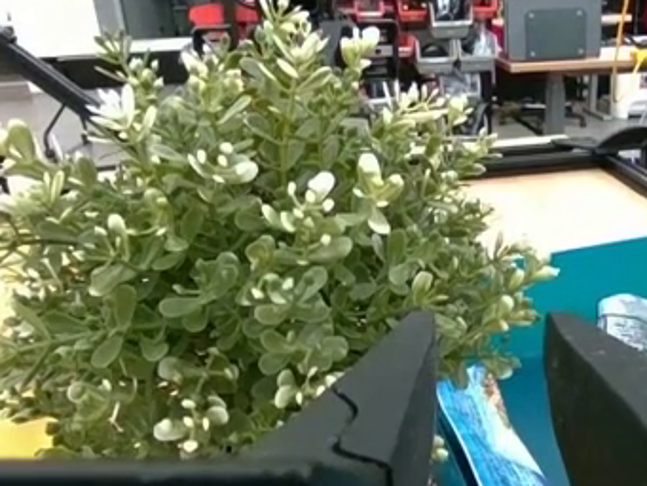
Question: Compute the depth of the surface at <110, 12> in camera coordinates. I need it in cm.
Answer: About 447.5cm

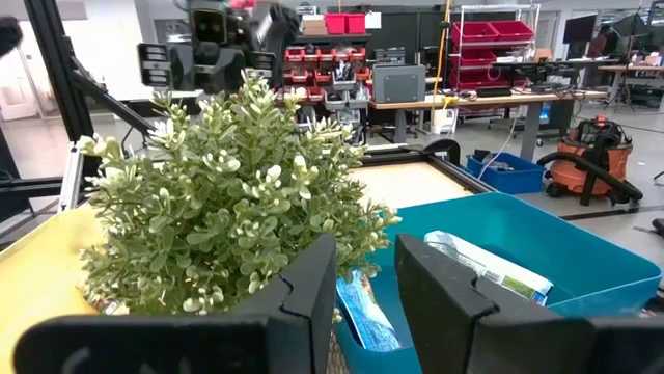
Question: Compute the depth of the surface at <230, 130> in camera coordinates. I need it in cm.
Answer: About 16.6cm

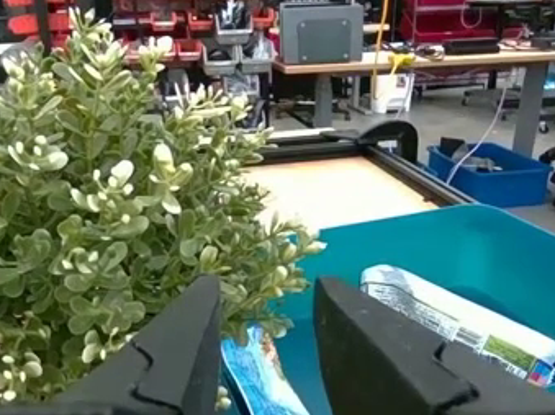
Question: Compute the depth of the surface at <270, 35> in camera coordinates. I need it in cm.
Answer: About 217.2cm

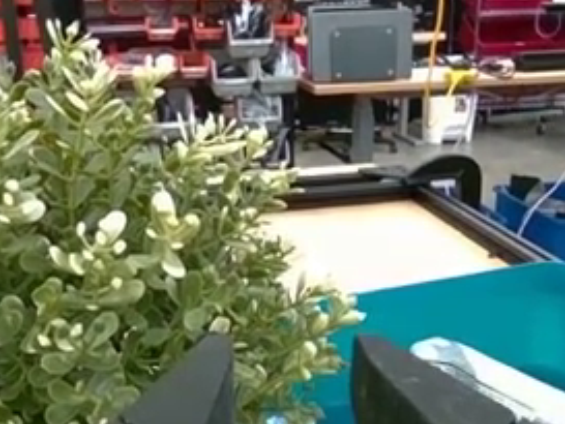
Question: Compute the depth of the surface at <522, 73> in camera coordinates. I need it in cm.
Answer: About 235.8cm

